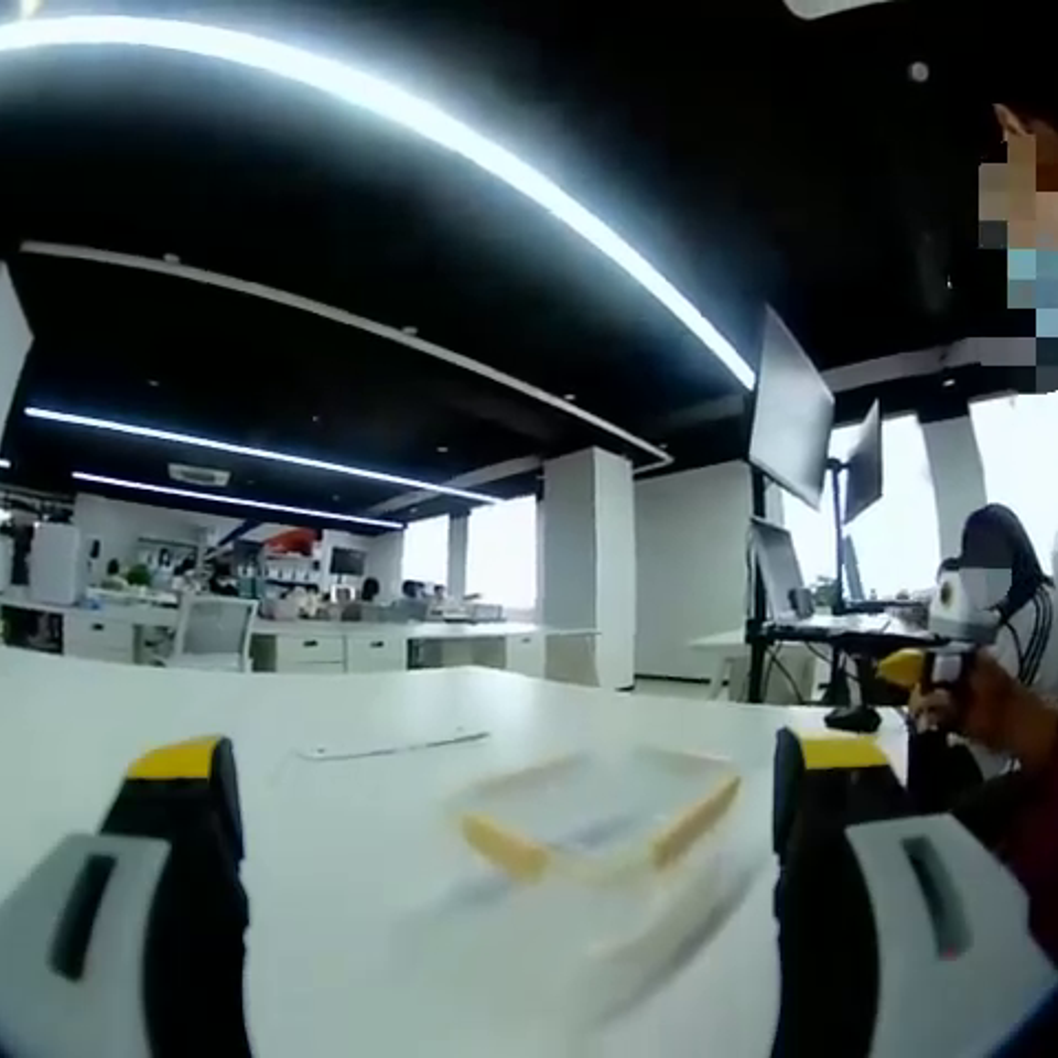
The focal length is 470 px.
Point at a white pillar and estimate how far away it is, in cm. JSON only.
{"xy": [589, 497], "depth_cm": 487.8}
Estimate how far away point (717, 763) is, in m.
0.311
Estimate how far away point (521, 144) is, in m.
1.611
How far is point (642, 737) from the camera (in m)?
0.634
